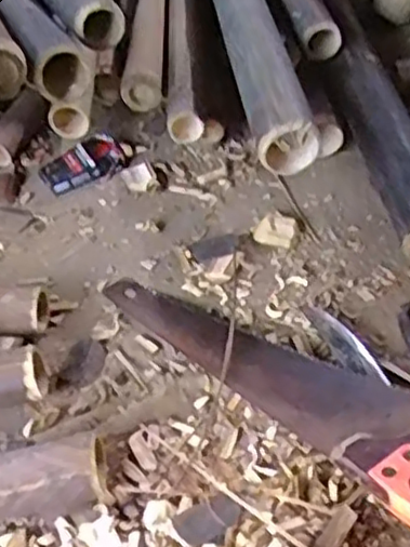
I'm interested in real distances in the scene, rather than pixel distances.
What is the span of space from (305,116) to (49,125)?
1.276 feet

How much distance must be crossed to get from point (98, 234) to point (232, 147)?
0.761 ft

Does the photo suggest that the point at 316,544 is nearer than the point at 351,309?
Yes

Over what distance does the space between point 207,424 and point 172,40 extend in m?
0.597

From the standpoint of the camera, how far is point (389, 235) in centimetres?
86.8

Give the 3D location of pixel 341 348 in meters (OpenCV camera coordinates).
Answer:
(0.138, 0.076, 0.741)

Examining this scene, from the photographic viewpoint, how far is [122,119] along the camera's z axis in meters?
1.121

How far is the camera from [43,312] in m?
0.819

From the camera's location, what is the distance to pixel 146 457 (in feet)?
2.253

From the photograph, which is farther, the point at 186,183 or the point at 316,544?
the point at 186,183

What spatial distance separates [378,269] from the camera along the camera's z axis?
83.2 centimetres

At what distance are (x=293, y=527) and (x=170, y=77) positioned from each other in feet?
2.114

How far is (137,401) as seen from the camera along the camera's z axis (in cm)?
73.3

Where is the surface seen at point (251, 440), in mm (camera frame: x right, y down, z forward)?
(43, 156, 685)

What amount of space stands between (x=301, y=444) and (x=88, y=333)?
0.890ft

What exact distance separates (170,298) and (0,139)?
38.4 centimetres

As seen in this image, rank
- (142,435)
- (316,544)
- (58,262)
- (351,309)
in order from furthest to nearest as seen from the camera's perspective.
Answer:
(58,262) → (351,309) → (142,435) → (316,544)

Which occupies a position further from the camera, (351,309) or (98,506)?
(351,309)

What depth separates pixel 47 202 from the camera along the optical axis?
980 millimetres

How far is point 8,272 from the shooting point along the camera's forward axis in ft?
2.961

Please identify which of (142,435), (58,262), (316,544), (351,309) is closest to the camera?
(316,544)

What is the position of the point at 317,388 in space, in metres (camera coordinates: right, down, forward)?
(0.106, 0.108, 0.687)

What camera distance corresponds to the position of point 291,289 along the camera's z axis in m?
0.823
